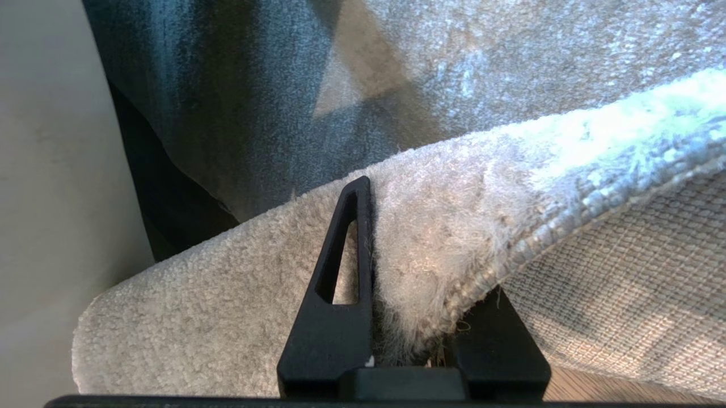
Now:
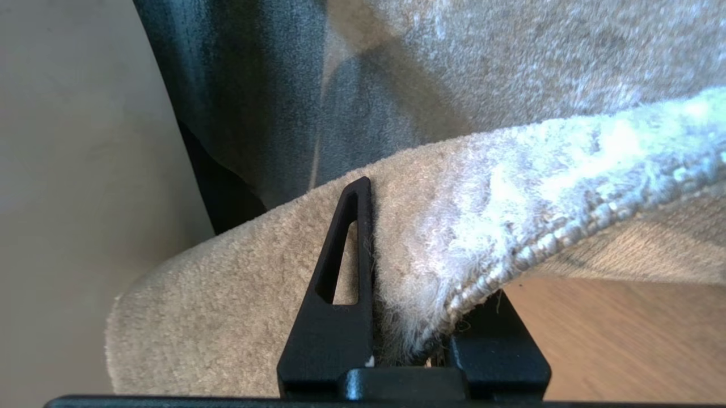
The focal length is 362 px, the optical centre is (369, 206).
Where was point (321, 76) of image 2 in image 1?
[314, 106]
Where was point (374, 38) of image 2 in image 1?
[386, 78]
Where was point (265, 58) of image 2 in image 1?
[251, 72]
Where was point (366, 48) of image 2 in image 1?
[374, 87]
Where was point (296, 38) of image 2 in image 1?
[292, 58]
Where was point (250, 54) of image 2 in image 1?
[235, 63]
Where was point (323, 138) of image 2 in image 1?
[305, 172]
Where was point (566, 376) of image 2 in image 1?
out of view
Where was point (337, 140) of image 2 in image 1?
[321, 178]
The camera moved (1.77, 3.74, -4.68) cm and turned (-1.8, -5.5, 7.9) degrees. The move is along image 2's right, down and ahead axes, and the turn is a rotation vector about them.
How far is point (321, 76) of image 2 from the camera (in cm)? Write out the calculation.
Same point in image 1: (314, 106)
Lens distortion: small
With the camera's turn undone = (314, 106) rotated by (1.8, 5.5, -7.9) degrees = (335, 101)
Shift in y = 101 - 76 = 25 px
Pixels from centre = 101 - 206 = -105 px
Depth = (focal length * move down - pixels from centre * move ahead) / shift = (362 * 3.74 - (-105) * (-4.68)) / 25 = (1353.88 - 491.4) / 25 = 862.48 / 25 = 34.5 cm
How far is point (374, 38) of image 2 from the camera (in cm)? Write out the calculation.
Same point in image 1: (386, 78)
Lens distortion: small
With the camera's turn undone = (386, 78) rotated by (1.8, 5.5, -7.9) degrees = (402, 61)
Shift in x = 402 - 374 = 28 px
Pixels from centre = 402 - 369 = 33 px
Depth = (focal length * move right - pixels from centre * move ahead) / shift = (362 * 1.77 - 33 * (-4.68)) / 28 = (640.74 - (-154.44)) / 28 = 795.18 / 28 = 28.4 cm
